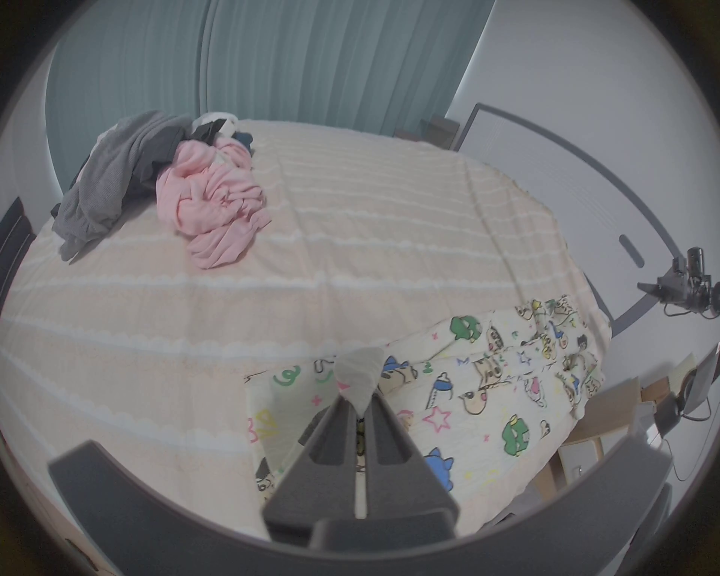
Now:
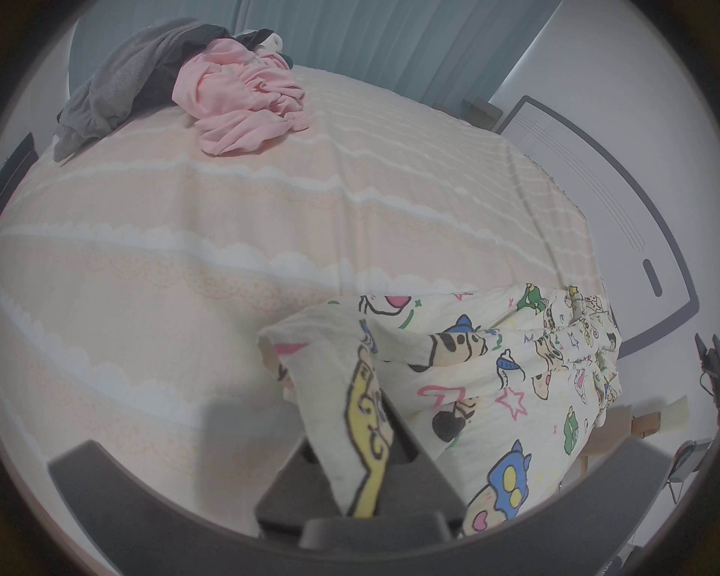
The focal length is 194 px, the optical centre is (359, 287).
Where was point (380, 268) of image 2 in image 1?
[327, 342]
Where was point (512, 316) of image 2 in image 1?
[444, 349]
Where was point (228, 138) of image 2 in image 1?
[213, 257]
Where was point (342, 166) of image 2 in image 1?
[298, 259]
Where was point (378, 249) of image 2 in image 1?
[326, 328]
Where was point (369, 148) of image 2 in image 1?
[321, 229]
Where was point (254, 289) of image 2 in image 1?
[253, 370]
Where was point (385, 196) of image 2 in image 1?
[332, 279]
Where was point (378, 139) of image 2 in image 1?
[330, 213]
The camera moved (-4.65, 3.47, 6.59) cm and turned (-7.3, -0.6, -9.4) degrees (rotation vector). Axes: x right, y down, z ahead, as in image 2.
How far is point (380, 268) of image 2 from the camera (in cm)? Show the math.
Same point in image 1: (327, 342)
Lens distortion: small
With the camera's turn undone = (327, 342) rotated by (7.3, 0.6, 9.4) degrees = (324, 311)
Disparity in x = 324 - 380 = -56 px
Pixels from centre = 324 - 359 = -35 px
Depth = (focal length * move right - pixels from centre * move ahead) / disparity = (194 * (-4.65) - (-35) * 6.59) / (-56) = (-902.1 - (-230.65)) / (-56) = -671.45 / (-56) = 12.0 cm
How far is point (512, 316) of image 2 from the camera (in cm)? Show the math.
Same point in image 1: (444, 349)
Lens distortion: too large to triangulate
Depth ≈ 14.9 cm
